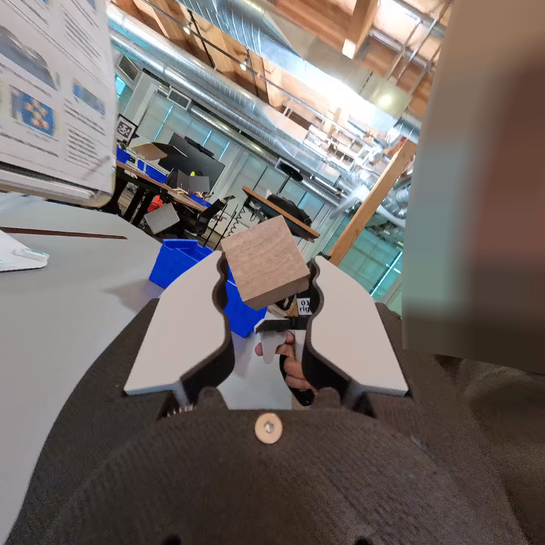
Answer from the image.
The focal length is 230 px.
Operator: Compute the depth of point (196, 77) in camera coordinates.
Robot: Around 470.4 cm.
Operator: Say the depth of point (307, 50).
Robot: It's roughly 228.9 cm from the lens.
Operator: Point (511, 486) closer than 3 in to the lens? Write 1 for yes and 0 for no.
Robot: 0
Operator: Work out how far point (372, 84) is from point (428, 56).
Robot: Looks like 81.2 cm.
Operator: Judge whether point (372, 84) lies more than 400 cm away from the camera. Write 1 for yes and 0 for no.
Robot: 0
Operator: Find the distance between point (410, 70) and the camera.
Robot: It's roughly 266.5 cm from the lens.
